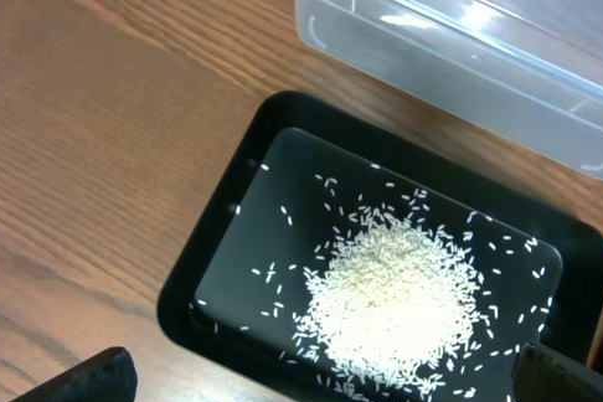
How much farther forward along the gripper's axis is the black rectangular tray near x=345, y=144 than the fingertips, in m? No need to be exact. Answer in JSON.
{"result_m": 0.24}
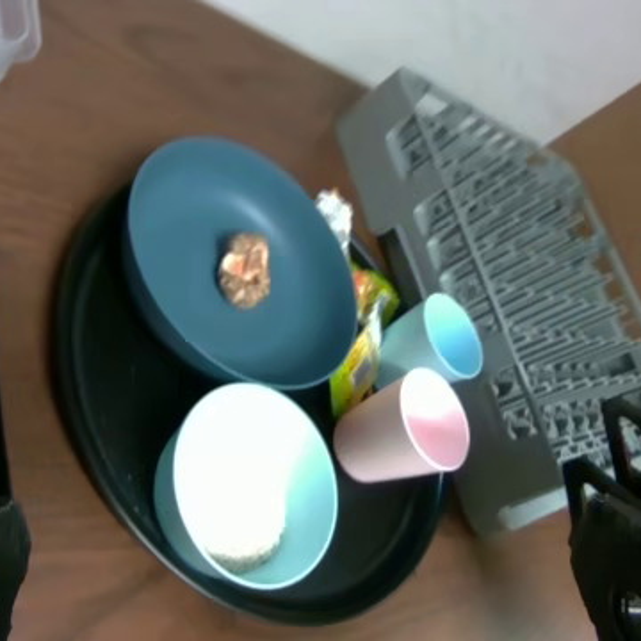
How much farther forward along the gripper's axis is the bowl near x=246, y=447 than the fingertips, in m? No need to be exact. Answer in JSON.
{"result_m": 0.24}
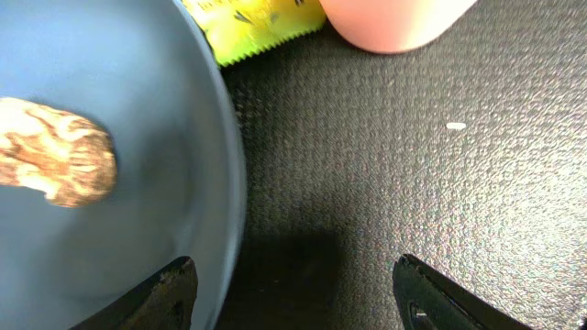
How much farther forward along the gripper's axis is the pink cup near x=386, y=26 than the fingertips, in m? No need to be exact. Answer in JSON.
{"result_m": 0.04}
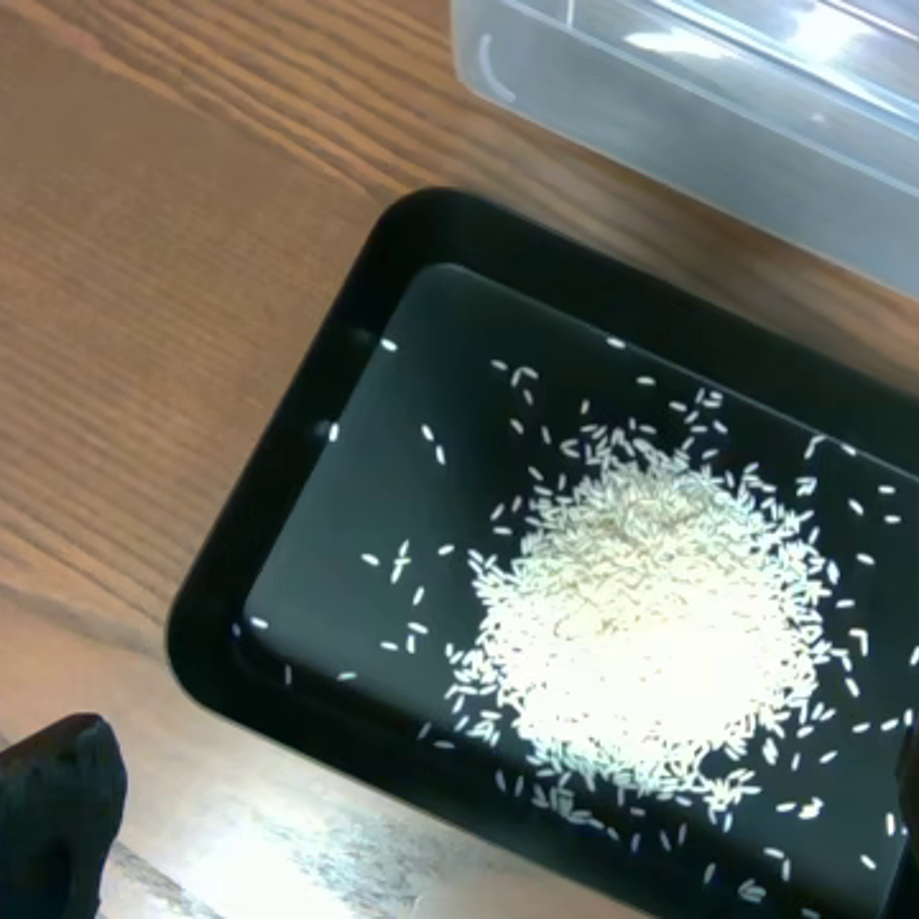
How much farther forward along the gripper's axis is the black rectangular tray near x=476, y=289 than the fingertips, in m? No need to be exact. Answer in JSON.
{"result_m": 0.24}
